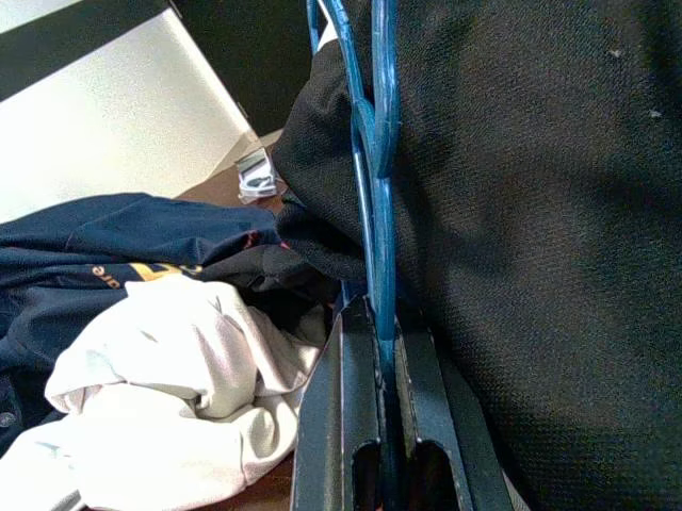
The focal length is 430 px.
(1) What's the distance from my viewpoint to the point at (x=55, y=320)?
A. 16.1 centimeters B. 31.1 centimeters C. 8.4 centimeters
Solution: B
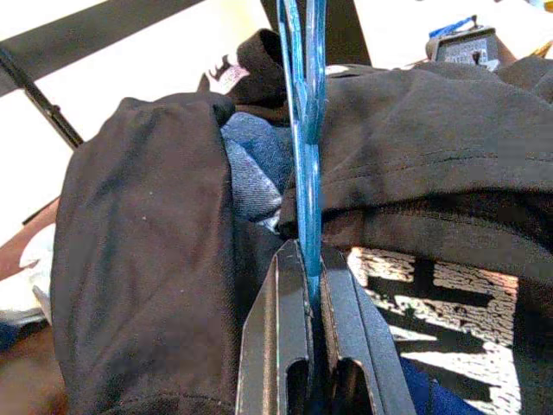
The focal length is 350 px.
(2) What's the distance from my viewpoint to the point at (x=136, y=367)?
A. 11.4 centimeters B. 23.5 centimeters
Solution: A
